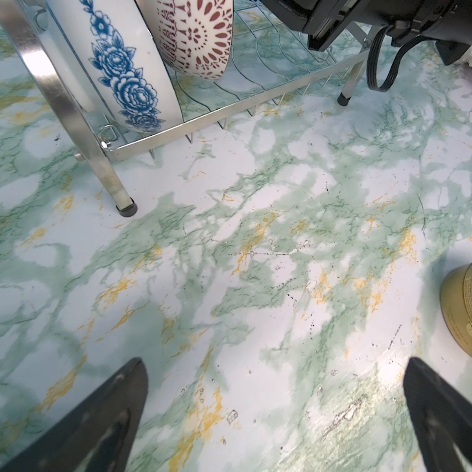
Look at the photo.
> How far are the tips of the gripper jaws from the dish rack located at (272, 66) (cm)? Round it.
39 cm in a straight line.
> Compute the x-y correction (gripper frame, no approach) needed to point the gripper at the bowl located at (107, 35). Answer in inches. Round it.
Move 4 in left and 4 in up.
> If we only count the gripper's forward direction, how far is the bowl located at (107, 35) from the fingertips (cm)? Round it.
Approximately 12 cm.
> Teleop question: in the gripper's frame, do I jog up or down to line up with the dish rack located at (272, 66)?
Shift up.
